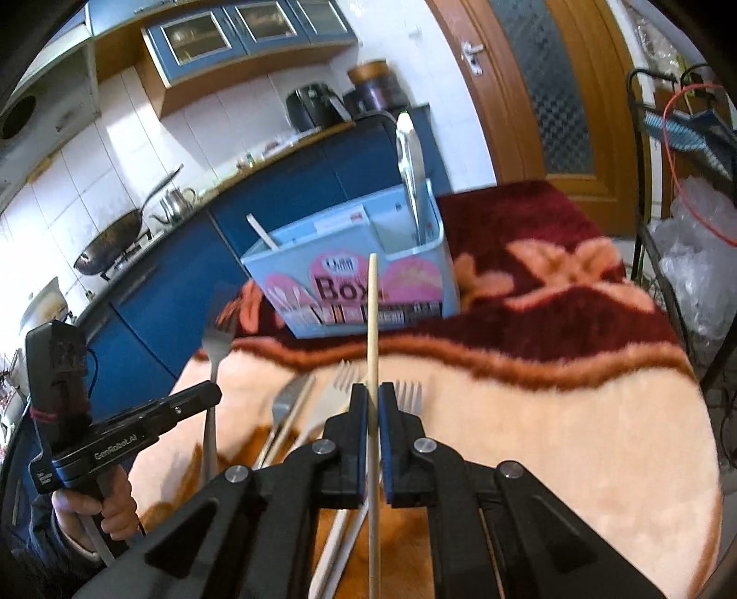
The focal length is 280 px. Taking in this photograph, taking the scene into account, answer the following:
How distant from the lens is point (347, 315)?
0.263 metres

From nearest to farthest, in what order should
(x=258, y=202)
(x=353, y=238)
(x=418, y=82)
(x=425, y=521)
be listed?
(x=425, y=521), (x=353, y=238), (x=258, y=202), (x=418, y=82)

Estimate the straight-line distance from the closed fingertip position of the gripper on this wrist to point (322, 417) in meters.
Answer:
0.090

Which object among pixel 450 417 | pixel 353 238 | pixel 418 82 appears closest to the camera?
pixel 450 417

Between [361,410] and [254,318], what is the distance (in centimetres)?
33.8

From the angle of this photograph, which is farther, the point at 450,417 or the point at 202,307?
the point at 202,307

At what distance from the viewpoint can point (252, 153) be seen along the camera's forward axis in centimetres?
110.2

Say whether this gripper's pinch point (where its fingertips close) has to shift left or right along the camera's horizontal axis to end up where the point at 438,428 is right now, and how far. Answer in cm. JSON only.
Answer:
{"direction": "right", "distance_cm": 4.3}

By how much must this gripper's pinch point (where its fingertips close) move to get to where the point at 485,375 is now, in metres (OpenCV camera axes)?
(0.079, 0.001, 0.052)

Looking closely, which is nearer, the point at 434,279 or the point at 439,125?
the point at 434,279

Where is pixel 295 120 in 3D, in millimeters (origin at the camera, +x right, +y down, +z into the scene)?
(-345, -937, 1051)

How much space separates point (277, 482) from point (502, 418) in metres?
0.140

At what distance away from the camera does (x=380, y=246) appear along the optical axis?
210 millimetres

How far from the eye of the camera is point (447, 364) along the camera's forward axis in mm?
202

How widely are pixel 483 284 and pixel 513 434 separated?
0.164 m

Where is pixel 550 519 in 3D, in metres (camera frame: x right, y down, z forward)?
(0.046, 0.050, 0.047)

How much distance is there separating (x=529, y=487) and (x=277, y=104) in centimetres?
167.4

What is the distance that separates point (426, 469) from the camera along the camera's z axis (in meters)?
0.073

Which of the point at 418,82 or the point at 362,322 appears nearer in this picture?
the point at 362,322

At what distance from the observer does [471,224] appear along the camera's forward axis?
1.137 feet

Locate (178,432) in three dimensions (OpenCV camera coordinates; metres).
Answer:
(-0.231, 0.135, 0.265)

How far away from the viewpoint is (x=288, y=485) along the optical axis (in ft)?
0.202

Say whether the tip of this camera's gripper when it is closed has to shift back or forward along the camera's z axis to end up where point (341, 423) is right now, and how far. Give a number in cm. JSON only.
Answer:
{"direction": "back", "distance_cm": 3.6}

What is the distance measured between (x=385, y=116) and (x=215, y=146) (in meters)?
0.792

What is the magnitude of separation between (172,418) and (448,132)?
5.330 feet

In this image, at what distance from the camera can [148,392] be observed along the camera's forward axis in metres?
0.619

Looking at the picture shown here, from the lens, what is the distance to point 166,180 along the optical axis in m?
0.663
